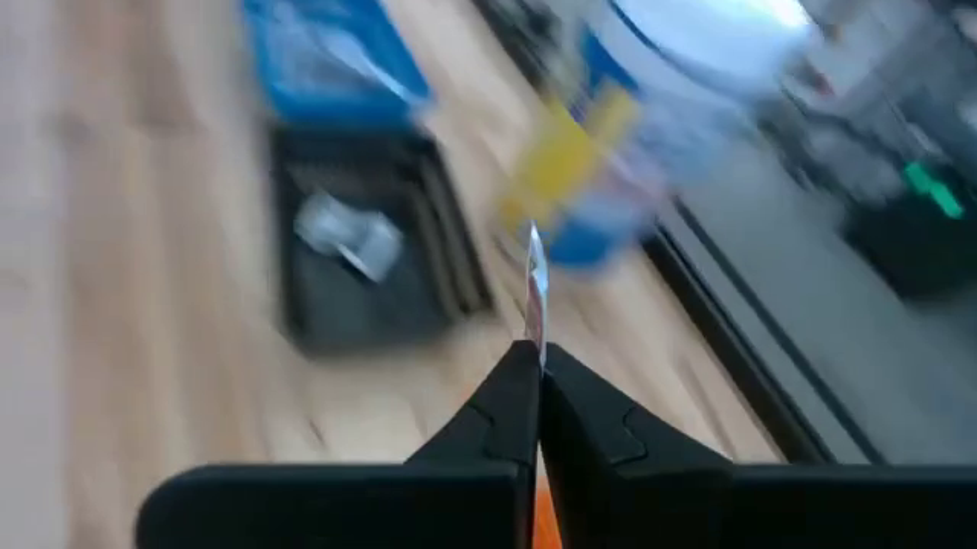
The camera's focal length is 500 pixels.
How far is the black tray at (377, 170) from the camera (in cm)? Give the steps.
True size: about 14.1 cm
Opposite edges: (374, 133), (389, 345)
Size in pixels = sqrt((389 - 374)^2 + (345 - 133)^2) = 213 px
Depth = focal length * true size / size in pixels = 500 * 14.1 / 213 = 33.1 cm
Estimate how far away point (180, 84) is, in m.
0.366
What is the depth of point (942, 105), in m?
2.145
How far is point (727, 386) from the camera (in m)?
0.374
